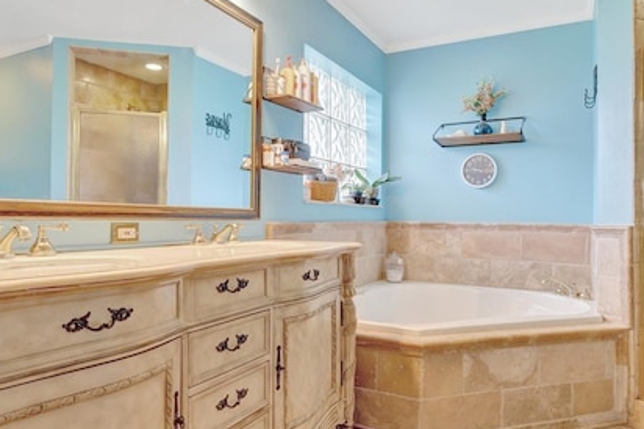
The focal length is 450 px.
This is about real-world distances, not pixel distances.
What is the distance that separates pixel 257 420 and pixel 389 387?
83 cm

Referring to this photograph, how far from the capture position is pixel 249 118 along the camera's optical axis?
2.25m

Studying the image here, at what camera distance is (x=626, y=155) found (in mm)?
2384

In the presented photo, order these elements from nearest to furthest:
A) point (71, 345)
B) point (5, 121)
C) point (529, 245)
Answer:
point (71, 345), point (5, 121), point (529, 245)

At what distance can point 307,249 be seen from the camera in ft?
5.48

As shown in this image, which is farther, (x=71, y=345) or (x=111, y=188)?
(x=111, y=188)

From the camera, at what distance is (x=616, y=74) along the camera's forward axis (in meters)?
2.46

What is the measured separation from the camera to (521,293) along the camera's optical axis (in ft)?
10.1

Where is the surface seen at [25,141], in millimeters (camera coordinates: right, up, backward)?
(-904, 222, -1391)

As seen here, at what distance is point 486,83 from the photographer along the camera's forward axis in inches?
134

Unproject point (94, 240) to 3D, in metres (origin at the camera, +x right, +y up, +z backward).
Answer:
(-0.78, -0.09, -1.56)

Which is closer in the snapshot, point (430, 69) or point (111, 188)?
point (111, 188)

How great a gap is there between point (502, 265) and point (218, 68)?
7.89ft

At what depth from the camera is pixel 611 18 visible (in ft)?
8.17

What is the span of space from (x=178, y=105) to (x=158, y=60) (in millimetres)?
184

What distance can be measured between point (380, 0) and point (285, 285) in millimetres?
2284

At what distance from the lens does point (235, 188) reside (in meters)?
2.16

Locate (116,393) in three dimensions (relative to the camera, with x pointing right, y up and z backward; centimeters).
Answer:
(-46, -40, -102)

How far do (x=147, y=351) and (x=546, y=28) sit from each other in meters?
3.42

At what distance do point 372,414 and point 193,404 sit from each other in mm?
1157

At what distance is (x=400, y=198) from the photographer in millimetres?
3726

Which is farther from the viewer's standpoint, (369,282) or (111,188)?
(369,282)

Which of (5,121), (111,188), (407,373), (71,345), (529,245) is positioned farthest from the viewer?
(529,245)
